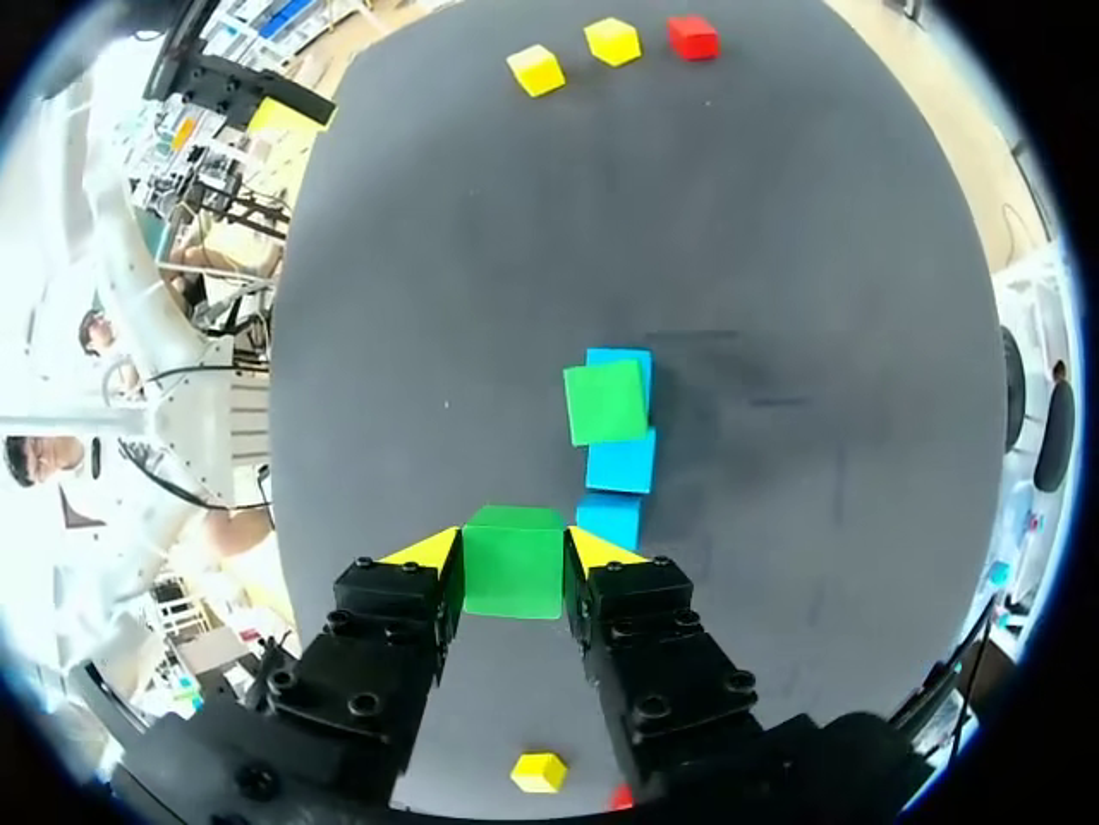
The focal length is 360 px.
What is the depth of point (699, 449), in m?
0.173
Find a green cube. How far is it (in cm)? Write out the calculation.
Position in the image: (605, 396)
Edges: (601, 365), (611, 440)
Size in the image = √((611 − 601)² + (440 − 365)²) = 76 px
True size ≈ 2.8 cm
Distance = focal length × true size / size in the image = 360 × 2.8 / 76 = 13.3 cm
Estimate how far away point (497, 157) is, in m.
0.219
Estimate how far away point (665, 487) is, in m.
0.179
